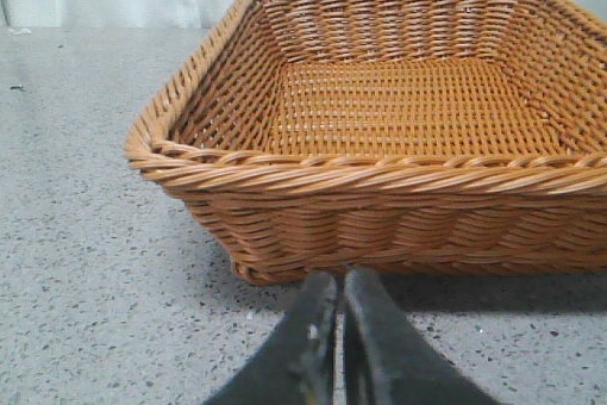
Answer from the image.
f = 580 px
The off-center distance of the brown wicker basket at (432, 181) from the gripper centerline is 0.032 m right.
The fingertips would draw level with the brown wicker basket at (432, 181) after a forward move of 0.078 m.
